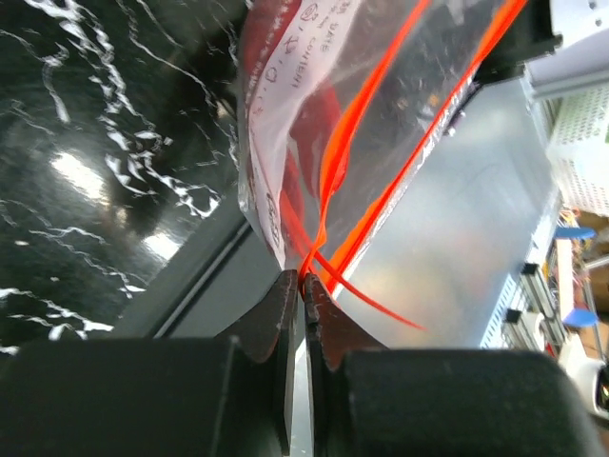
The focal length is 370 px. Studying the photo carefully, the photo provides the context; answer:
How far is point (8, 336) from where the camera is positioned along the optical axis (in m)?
0.232

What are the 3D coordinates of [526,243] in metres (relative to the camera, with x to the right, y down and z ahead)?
(0.443, 0.023, 0.738)

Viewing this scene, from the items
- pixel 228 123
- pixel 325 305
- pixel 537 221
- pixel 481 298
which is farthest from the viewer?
pixel 537 221

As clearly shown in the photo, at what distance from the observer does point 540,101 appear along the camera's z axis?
74.9cm

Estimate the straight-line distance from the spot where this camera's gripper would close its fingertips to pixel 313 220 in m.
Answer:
0.030

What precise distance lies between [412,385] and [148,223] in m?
0.282

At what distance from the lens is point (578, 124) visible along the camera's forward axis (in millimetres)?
748

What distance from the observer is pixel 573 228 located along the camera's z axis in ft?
6.941

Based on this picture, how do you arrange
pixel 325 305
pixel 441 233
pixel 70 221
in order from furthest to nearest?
pixel 441 233 → pixel 70 221 → pixel 325 305

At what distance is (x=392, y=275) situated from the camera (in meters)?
0.471

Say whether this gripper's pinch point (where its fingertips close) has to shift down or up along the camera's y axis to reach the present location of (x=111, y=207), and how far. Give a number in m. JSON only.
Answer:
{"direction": "up", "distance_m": 0.037}

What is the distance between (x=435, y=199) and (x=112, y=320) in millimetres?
428

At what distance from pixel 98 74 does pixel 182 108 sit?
62 millimetres

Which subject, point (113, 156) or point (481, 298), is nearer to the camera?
point (113, 156)

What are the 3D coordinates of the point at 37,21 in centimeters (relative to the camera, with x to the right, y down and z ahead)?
(-17.2, -13.5, 23.6)

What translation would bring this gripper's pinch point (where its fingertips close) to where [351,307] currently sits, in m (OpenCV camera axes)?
(0.054, 0.066, 0.275)

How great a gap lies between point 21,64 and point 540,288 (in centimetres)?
85.7

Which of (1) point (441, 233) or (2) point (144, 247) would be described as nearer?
(2) point (144, 247)

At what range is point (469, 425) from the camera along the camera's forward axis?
0.101ft

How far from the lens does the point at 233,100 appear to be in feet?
1.068

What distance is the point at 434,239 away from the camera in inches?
20.78

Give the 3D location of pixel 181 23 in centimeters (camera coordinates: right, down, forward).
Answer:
(-10.0, -16.7, 29.3)

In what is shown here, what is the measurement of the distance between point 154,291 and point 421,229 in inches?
13.96

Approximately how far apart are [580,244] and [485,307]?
3446 mm

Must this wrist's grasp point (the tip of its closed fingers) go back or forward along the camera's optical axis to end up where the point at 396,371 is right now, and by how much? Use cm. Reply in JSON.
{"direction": "back", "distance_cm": 11.1}

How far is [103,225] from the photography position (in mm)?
264

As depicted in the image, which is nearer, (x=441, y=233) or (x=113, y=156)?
(x=113, y=156)
